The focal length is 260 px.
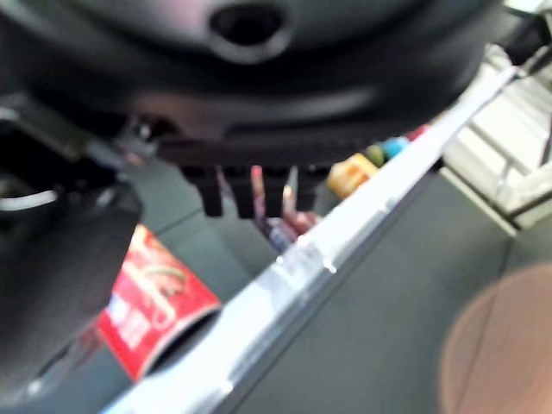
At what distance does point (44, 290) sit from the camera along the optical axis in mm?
67

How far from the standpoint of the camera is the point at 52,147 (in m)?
0.060

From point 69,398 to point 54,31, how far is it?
0.408 metres

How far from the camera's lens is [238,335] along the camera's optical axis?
0.471ft

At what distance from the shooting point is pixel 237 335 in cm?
14.3

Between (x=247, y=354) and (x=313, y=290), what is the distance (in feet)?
0.190

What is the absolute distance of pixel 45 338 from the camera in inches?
2.94

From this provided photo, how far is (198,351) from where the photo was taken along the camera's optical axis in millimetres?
136

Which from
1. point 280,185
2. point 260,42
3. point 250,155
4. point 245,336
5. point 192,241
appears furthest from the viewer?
point 192,241

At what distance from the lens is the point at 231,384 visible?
0.136 m

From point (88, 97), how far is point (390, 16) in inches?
2.26

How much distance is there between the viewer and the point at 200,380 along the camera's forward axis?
12.9 centimetres

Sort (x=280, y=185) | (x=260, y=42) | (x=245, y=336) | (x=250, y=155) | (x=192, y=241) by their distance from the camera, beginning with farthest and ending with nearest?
(x=192, y=241)
(x=245, y=336)
(x=280, y=185)
(x=250, y=155)
(x=260, y=42)

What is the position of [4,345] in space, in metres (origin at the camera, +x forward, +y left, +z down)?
(0.066, 0.071, 0.034)

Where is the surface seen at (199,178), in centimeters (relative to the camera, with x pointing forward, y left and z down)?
(9.3, 2.7, -1.3)

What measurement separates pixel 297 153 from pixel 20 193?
0.231 feet

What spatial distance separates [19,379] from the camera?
0.076 metres

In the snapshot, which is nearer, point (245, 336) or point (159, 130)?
point (159, 130)

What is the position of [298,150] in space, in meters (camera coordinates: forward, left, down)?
(0.068, -0.006, -0.017)

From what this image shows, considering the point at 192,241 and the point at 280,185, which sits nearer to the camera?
the point at 280,185

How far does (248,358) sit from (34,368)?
0.304ft

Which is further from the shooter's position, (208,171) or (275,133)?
(208,171)

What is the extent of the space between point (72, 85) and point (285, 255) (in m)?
0.146
